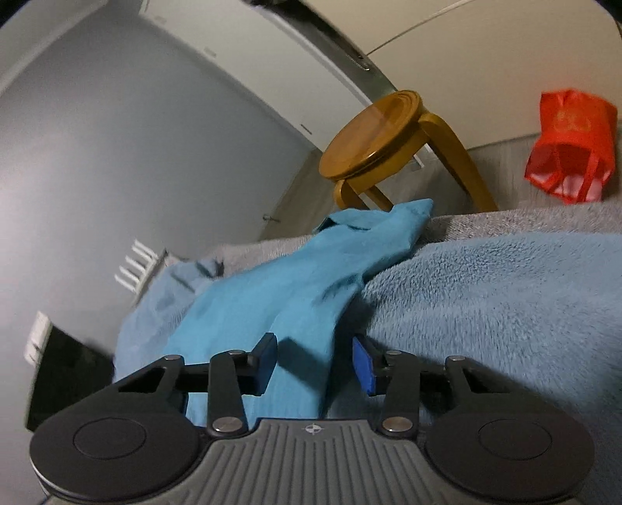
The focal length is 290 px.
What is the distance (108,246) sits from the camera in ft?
5.122

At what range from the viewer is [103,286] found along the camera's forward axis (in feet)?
5.012

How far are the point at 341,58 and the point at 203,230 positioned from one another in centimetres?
145.4

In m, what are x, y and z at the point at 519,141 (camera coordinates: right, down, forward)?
(0.906, -0.553, 0.909)

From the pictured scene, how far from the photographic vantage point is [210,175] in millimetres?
1996

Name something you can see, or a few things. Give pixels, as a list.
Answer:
- red bag [567, 143]
- wooden stool [377, 136]
- fluffy blue blanket [485, 303]

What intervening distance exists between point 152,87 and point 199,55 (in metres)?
0.571

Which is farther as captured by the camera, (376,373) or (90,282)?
(90,282)

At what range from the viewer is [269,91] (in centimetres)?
196.1

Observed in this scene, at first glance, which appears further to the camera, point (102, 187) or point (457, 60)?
point (102, 187)

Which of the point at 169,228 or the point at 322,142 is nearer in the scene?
the point at 169,228

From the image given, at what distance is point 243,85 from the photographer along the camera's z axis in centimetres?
200.1

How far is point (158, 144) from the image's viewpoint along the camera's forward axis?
1.757 metres

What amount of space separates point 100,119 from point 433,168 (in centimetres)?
229.1

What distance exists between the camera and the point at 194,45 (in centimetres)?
171.5

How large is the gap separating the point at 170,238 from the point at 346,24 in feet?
5.509

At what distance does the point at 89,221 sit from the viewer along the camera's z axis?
4.860 ft

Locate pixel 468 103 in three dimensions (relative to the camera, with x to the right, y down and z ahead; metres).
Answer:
(0.650, -0.686, 0.909)
